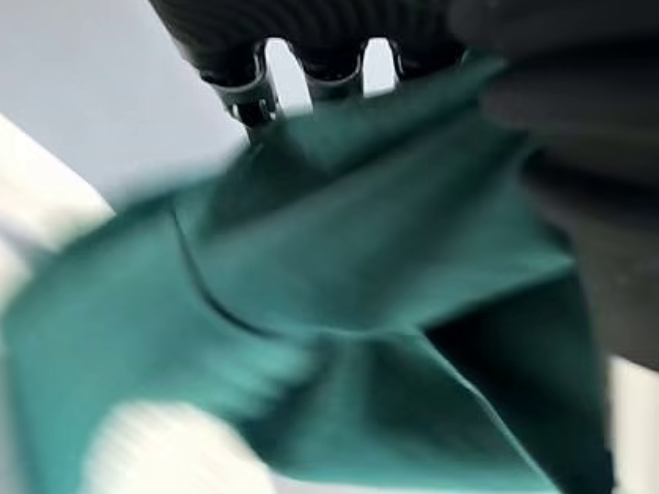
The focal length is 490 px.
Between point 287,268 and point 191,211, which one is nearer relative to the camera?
point 287,268

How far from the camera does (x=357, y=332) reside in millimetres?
96

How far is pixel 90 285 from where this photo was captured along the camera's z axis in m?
0.128

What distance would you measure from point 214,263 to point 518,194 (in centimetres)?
7.2

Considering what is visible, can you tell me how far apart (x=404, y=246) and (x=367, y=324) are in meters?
0.019

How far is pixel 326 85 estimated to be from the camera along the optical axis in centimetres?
13.3

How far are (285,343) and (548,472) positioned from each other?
0.066m

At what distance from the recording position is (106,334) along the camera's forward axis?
0.431ft

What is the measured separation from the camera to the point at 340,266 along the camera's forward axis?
89mm

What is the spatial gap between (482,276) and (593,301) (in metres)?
0.018

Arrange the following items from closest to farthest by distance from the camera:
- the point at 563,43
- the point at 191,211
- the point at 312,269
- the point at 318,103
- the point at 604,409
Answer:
1. the point at 563,43
2. the point at 604,409
3. the point at 312,269
4. the point at 191,211
5. the point at 318,103

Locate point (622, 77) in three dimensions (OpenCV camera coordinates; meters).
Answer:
(0.027, -0.016, 0.044)

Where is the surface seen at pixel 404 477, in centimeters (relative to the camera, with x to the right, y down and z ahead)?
(2.1, 6.5, 13.3)

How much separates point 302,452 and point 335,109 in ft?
0.375

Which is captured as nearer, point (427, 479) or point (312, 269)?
point (312, 269)

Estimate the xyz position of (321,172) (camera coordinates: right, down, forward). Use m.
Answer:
(-0.001, -0.013, 0.088)

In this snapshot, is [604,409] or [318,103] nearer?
[604,409]

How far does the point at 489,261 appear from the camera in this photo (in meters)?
0.073

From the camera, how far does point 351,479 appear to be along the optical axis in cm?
15.8

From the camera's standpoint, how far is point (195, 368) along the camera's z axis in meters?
0.126

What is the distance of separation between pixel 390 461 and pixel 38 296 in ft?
0.506

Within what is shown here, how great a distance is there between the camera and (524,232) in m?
0.069

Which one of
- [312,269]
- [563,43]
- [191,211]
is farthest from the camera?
[191,211]
